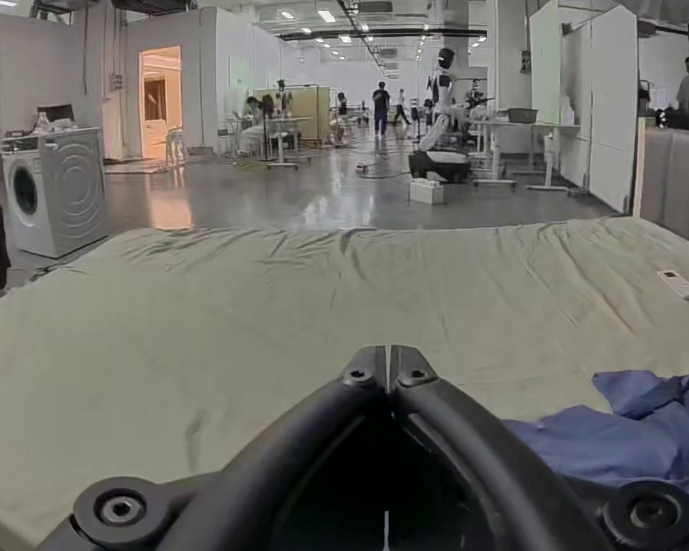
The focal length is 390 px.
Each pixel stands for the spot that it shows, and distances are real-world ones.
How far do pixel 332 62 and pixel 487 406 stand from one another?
297.52 inches

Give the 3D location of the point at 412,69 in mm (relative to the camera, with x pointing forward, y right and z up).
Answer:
(6672, 1285, 3981)

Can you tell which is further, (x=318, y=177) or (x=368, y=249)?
(x=318, y=177)

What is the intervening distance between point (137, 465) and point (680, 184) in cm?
148.0

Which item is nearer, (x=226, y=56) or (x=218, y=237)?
(x=218, y=237)

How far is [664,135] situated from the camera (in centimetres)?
92.7

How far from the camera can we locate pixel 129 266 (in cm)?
103.2

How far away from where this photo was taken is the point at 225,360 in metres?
0.65

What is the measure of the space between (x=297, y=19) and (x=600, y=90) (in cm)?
620.3

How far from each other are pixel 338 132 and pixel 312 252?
6.37m

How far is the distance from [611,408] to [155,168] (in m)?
6.68

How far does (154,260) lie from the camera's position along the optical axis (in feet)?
3.51

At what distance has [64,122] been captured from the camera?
228.4cm

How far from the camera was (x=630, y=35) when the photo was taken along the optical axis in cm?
193.6

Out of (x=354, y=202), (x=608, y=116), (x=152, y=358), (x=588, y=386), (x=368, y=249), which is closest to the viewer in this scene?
(x=588, y=386)

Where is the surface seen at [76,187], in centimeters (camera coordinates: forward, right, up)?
(226.8, -188.3, 49.1)

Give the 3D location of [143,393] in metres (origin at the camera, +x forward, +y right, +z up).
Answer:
(0.559, -0.315, -0.200)

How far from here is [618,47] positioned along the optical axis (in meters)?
2.16

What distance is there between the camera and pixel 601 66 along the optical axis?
8.345 feet

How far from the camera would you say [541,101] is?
359.9 centimetres

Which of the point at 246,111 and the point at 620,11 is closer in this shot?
the point at 620,11

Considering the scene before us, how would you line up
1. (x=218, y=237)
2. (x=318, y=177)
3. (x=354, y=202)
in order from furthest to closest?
1. (x=318, y=177)
2. (x=354, y=202)
3. (x=218, y=237)

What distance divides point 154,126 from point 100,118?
3.622ft
